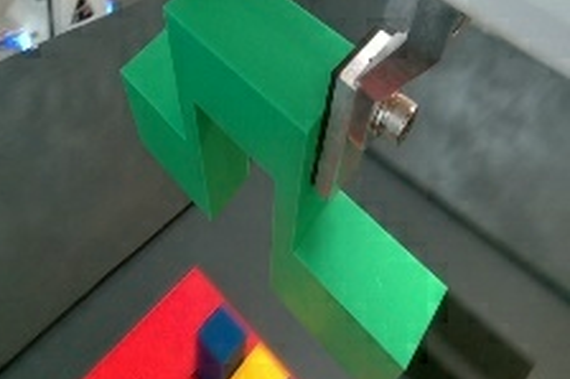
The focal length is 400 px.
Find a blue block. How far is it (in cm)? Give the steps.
Position in the image: (220, 339)
Edges: (199, 377), (236, 322)
Size in the image = √((236 - 199)² + (377 - 322)²) = 66 px
Actual size ≈ 5.1 cm
Depth = focal length × actual size / size in the image = 400 × 5.1 / 66 = 30.9 cm
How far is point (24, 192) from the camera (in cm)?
41.1
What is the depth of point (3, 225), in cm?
39.8
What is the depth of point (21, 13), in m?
0.585
